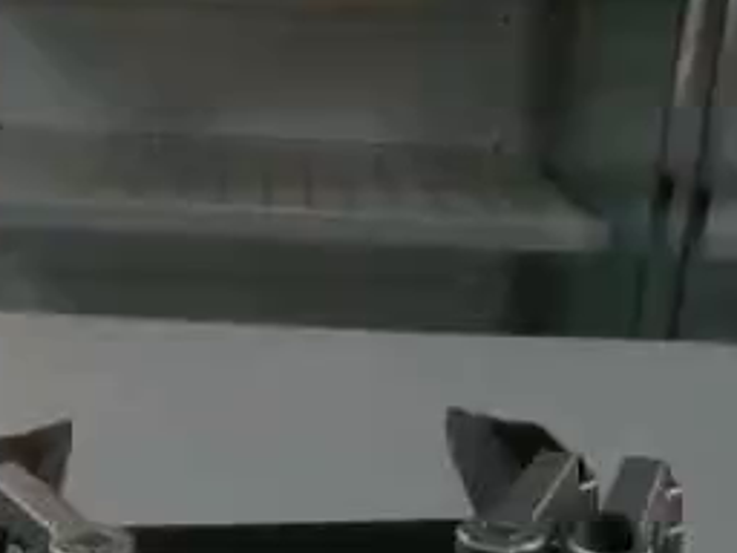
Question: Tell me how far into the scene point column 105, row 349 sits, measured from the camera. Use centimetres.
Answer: 58.6

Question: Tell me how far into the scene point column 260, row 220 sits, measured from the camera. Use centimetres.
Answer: 117.7

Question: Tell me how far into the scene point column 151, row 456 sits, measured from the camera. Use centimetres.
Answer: 46.9

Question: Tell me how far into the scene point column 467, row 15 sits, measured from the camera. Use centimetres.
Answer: 149.0

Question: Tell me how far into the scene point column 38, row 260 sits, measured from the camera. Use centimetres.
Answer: 152.1

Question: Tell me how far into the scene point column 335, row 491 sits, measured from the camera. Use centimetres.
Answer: 45.7

